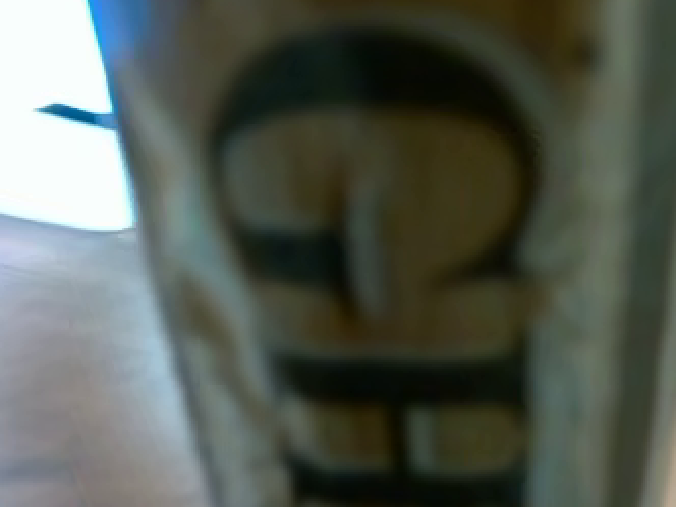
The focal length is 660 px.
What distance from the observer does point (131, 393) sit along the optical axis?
297 mm

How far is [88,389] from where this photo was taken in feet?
0.958

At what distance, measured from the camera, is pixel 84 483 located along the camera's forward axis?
0.285 m

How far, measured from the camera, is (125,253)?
30.7cm

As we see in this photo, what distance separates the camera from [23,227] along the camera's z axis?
0.297 m

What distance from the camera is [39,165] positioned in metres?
0.263

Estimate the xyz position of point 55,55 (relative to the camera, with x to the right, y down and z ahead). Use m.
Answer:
(-0.095, -0.068, 0.242)

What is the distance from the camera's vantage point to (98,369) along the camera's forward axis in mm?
295

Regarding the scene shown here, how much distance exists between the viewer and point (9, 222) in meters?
0.295

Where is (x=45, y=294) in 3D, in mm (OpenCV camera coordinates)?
(-117, 16, 294)

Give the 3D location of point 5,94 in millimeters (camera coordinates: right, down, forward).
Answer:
(-110, -54, 241)

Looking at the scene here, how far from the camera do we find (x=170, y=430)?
29.9 cm
